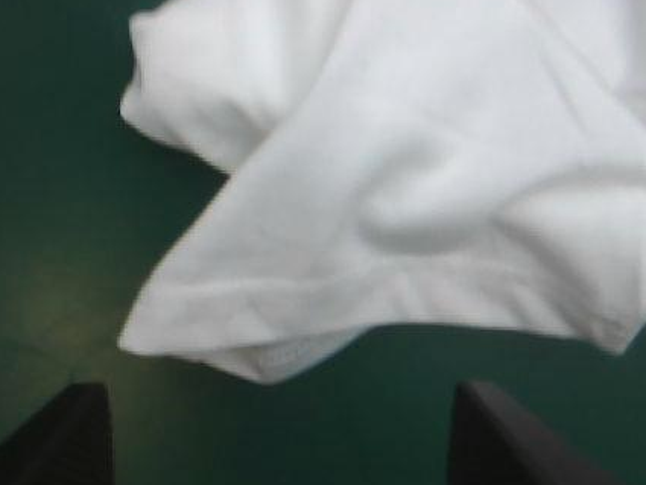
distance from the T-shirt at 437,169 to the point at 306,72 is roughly 4.8 cm
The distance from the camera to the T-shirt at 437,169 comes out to 22.2 cm.
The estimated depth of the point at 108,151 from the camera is 23.3 cm.
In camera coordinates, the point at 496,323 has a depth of 23.5 cm.
